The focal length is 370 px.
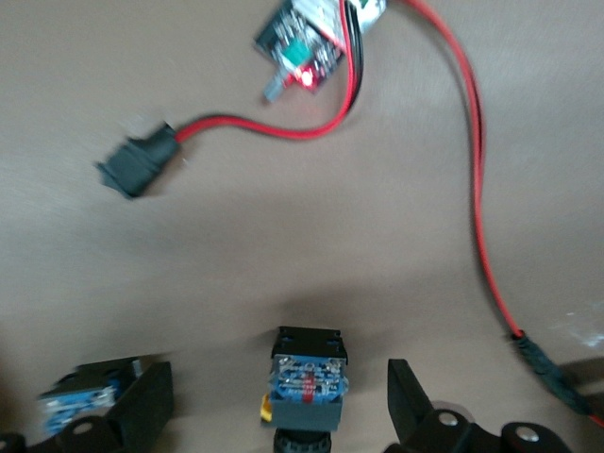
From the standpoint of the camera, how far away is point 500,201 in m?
0.178

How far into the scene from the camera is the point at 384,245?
0.598 feet

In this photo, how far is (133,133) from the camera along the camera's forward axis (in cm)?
17.2

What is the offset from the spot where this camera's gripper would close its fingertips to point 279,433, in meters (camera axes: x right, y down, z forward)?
(-0.002, 0.038, 0.015)

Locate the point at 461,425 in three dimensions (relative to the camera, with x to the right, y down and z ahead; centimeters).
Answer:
(4.3, 5.4, 10.1)

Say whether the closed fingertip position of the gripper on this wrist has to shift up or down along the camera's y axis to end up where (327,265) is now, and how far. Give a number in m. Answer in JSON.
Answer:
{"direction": "up", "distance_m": 0.045}

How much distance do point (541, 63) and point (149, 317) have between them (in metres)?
0.227

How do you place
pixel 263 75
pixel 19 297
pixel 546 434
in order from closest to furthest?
pixel 546 434
pixel 263 75
pixel 19 297

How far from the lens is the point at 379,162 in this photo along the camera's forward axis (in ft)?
0.573

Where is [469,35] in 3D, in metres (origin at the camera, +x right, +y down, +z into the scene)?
(0.075, -0.088, 0.164)

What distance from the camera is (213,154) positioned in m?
0.174

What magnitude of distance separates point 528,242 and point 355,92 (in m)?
0.114

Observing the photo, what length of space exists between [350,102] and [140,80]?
3.84 inches

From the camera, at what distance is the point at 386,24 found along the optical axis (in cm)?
16.3

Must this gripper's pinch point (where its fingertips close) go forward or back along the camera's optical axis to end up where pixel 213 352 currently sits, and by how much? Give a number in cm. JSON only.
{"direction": "forward", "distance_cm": 2.9}

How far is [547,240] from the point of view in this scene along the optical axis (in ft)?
0.596

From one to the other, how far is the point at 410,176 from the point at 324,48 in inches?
2.76

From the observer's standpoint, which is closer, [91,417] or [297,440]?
[91,417]

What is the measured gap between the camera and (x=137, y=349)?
0.193 m

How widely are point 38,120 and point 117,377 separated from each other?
0.425ft

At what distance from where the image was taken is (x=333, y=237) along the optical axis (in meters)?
0.182

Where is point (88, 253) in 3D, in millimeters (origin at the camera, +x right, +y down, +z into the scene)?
(-109, 11, 183)

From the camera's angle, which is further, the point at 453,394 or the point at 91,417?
the point at 453,394

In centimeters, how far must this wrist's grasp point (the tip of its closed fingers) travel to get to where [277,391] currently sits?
1.0

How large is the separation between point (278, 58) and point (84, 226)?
4.89 inches

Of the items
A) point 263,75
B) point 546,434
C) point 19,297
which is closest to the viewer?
point 546,434
